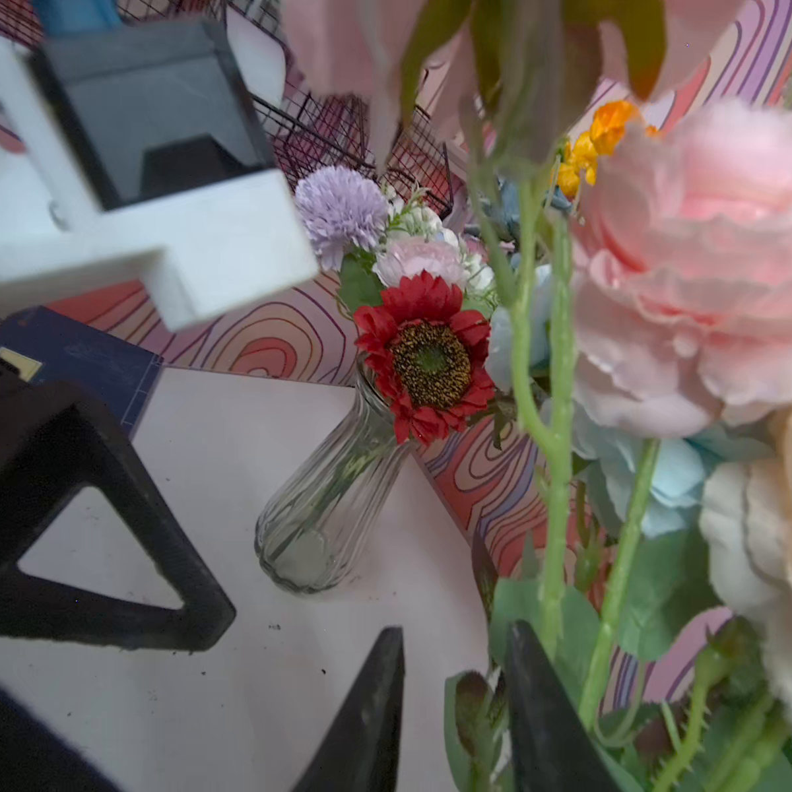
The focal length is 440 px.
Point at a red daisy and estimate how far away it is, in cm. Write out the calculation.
Position in the image: (422, 339)
Endpoints: (400, 282), (463, 428)
Apparent span = √((463 - 400)² + (428 - 282)²) = 159 px
Actual span ≈ 9.3 cm
Distance = focal length × actual span / apparent span = 440 × 9.3 / 159 = 25.7 cm
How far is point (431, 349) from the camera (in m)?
0.27
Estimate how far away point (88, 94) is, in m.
0.07
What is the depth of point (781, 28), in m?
0.49
